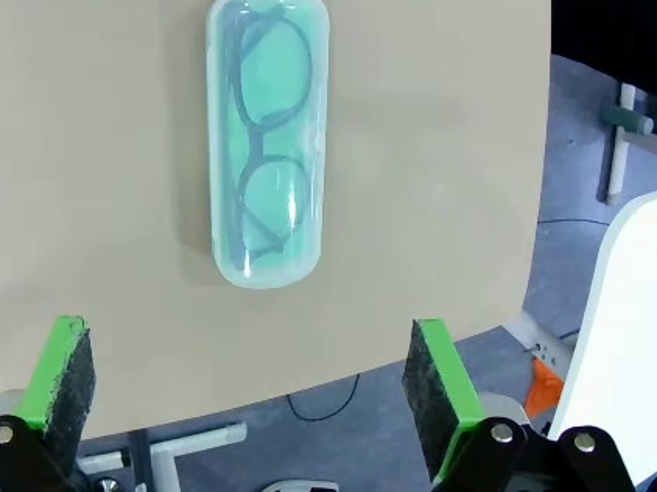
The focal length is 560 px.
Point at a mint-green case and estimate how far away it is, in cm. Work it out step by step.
Pixel: (265, 137)
Edge pixels: (207, 137), (326, 137)
Size in pixels = 326 − 207 = 119 px
Real size ≈ 6.4 cm
Distance = focal length × real size ÷ size in pixels = 560 × 6.4 ÷ 119 = 30.1 cm
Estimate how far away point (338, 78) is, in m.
0.309
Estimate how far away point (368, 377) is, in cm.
143.0
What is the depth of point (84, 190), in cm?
29.3
